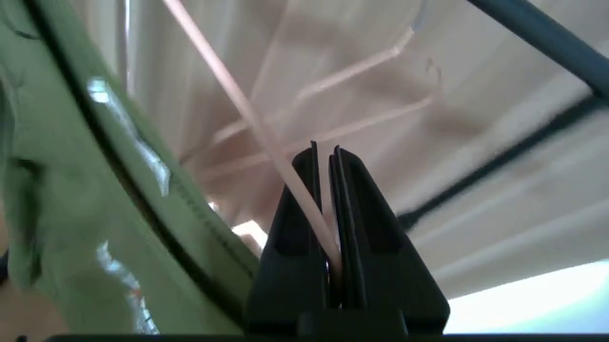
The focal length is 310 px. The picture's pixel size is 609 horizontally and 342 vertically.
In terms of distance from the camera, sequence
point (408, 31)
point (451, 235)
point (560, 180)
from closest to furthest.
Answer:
point (408, 31) < point (560, 180) < point (451, 235)

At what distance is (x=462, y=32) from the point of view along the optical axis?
1.608ft

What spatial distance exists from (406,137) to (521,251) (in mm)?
675

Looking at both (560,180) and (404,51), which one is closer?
(404,51)

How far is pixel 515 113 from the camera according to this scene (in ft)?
1.998

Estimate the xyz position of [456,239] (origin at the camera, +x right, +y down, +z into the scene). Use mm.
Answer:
(533, 234, 1071)

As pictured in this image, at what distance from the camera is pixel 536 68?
52.5 cm

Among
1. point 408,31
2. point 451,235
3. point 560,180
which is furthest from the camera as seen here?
point 451,235

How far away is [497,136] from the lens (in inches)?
26.17

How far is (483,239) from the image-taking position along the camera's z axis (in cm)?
102.7

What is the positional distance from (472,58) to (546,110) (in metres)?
0.211

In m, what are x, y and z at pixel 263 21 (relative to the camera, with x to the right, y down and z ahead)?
(-0.070, -0.264, 0.534)

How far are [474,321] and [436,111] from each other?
93.7 centimetres

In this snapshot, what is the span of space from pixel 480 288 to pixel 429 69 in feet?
3.517

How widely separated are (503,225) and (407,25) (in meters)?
0.758

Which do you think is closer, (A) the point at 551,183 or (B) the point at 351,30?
(B) the point at 351,30

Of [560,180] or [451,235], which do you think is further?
[451,235]

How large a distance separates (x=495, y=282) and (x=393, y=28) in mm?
1111

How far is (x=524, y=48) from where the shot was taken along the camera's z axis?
498mm

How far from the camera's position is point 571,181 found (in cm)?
76.4

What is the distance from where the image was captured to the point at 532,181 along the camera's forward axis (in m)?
0.782

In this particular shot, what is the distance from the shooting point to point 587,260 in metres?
0.902

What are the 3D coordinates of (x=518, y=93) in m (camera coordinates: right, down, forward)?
(0.402, -0.149, 0.571)
